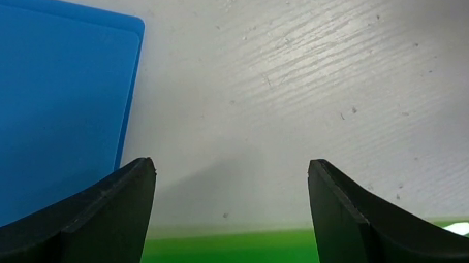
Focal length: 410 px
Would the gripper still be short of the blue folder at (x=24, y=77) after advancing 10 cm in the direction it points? Nope
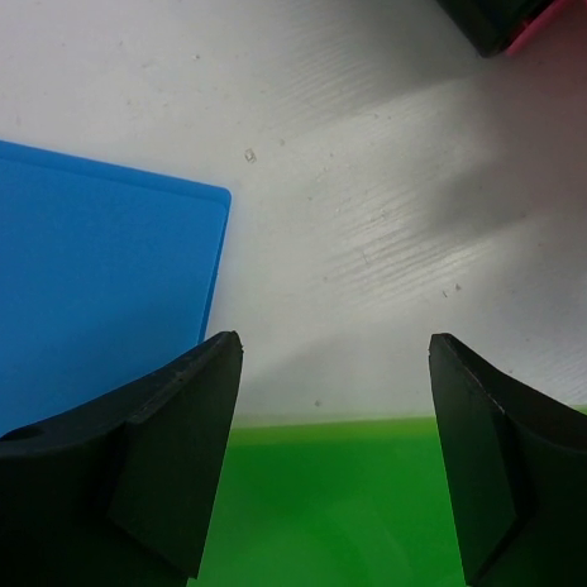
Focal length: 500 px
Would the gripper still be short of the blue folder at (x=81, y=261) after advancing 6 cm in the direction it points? Yep
